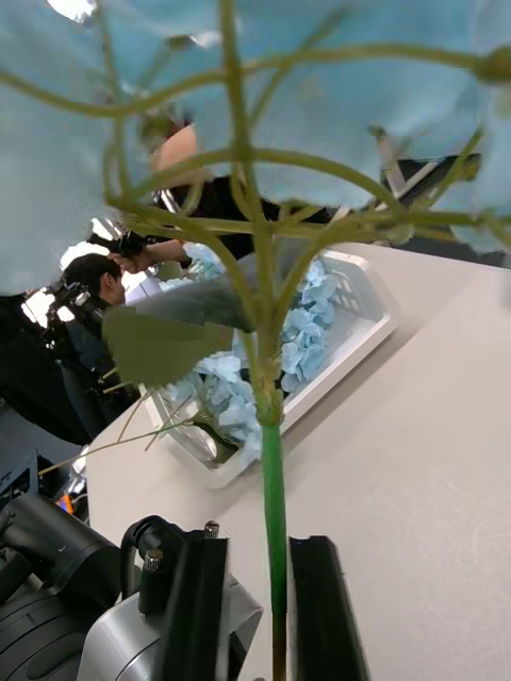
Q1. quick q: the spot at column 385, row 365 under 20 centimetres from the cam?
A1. Nope.

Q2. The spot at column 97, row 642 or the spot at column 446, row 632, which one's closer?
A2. The spot at column 97, row 642.

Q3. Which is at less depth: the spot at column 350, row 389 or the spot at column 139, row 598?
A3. The spot at column 139, row 598.

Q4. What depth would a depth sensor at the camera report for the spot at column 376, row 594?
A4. 37.9 centimetres.

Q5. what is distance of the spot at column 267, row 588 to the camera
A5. 44.3 centimetres.

